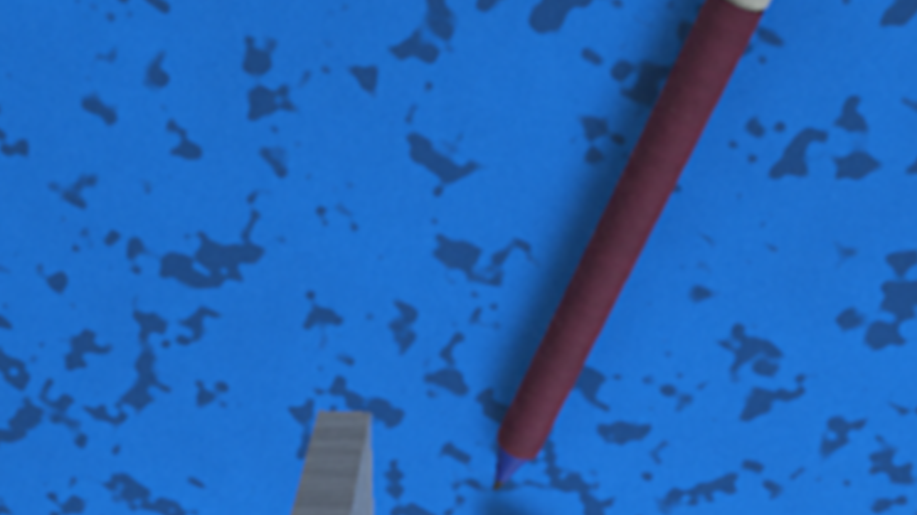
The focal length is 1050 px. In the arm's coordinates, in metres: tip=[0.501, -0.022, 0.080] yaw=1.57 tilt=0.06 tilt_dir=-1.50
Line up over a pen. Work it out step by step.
Pen: pixel (647, 186)
Spot straight below the gripper: (654, 180)
Error right in the picture ≈ -0.001 m
Error up in the picture ≈ -0.001 m
Picture right, in the arm's axes = (cos(yaw), sin(yaw)) = (cos(1.57), sin(1.57)) = (0.001, 1.000)
Picture up, in the arm's axes = (-sin(yaw), cos(yaw)) = (-1.000, 0.001)
Move = error right × picture right + error up × picture up = -0.001 × (0.001, 1.000) + (-0.001) × (-1.000, 0.001) = (0.001, -0.001) m
Goal = tip + move = (0.501, -0.022) + (0.001, -0.001) = (0.502, -0.023) m
Distance to move = √(0.001² + (-0.001)²) = 0.001 m
Lined up already (within 0.02 m)? 0.001 < 0.02, so yes
